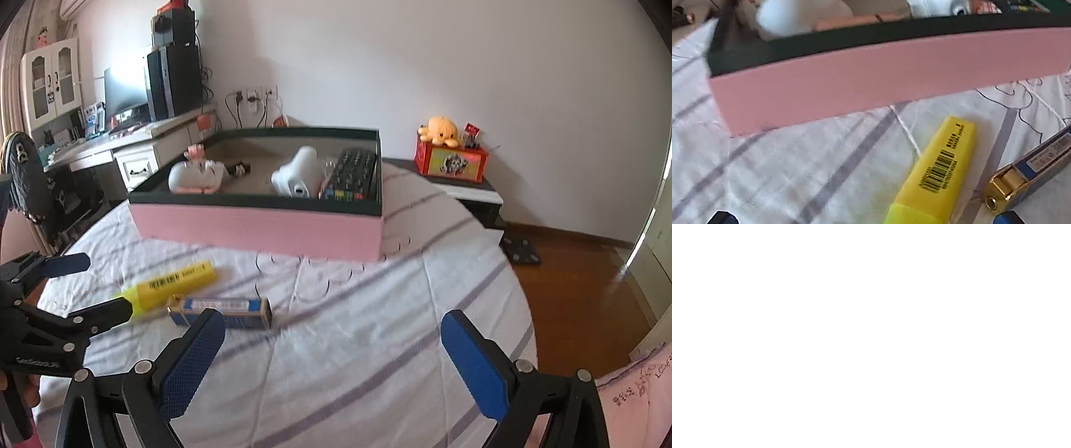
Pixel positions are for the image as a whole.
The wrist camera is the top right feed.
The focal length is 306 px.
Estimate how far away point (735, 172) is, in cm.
15.8
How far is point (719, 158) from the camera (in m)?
0.165
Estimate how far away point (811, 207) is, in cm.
14.3
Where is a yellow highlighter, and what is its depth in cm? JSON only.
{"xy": [928, 199], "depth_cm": 12.9}
